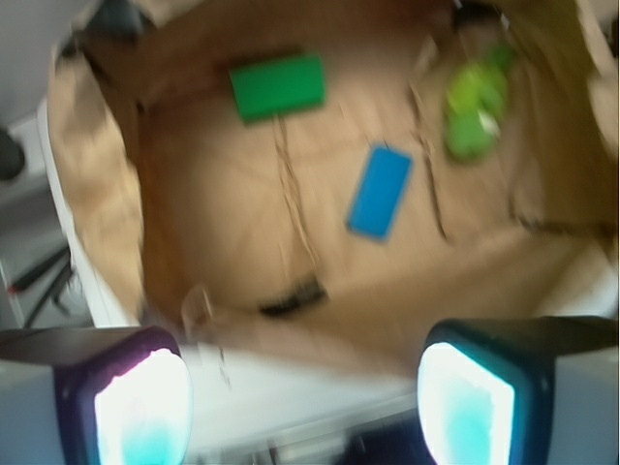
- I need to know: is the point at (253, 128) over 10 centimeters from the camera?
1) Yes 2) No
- 1
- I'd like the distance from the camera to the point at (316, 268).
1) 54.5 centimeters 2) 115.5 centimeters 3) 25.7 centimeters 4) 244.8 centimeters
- 3
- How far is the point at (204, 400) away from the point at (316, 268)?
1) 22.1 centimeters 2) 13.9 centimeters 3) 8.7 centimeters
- 2
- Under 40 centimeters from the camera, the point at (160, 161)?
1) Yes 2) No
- 1
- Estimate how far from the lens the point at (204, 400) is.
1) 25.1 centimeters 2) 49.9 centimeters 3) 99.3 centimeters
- 1
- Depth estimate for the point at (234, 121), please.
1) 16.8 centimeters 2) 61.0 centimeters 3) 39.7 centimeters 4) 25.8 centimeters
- 4
